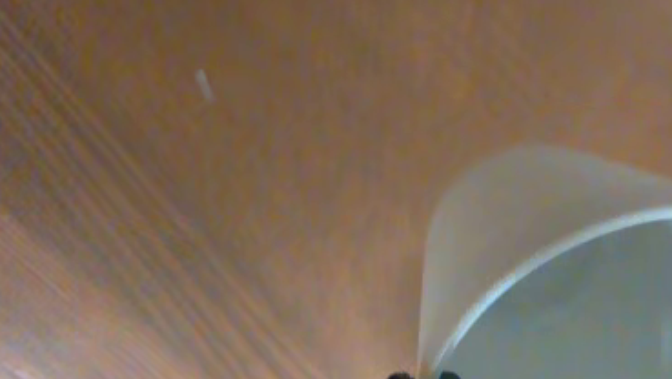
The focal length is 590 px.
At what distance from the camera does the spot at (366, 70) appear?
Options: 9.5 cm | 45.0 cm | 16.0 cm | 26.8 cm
26.8 cm
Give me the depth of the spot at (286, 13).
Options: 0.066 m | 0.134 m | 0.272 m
0.272 m
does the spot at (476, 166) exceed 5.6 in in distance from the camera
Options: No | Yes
Yes
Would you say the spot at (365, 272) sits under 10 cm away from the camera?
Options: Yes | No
No
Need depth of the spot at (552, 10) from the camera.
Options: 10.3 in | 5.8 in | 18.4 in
10.3 in
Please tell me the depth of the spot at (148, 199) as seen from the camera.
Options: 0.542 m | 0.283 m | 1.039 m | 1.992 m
0.283 m
